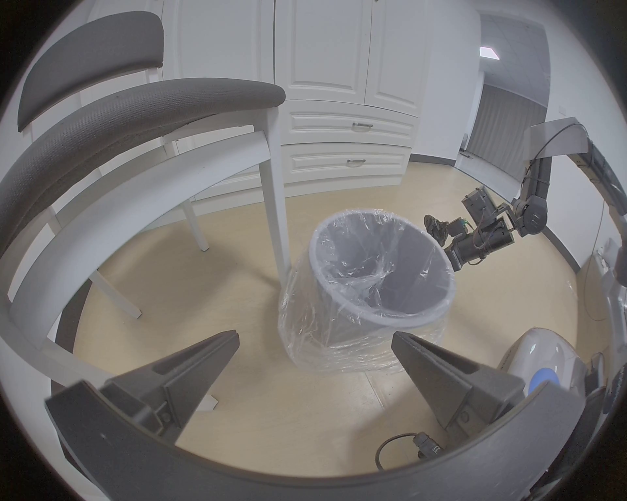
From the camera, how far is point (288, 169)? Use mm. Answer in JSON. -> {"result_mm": 725}
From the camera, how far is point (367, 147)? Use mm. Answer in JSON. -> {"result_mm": 762}
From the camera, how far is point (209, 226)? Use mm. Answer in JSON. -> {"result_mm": 665}
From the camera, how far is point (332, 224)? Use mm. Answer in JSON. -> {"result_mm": 284}
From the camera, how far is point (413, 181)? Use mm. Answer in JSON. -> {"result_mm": 1113}
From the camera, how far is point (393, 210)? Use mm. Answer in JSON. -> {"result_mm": 781}
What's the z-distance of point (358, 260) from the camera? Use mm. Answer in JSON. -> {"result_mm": 331}
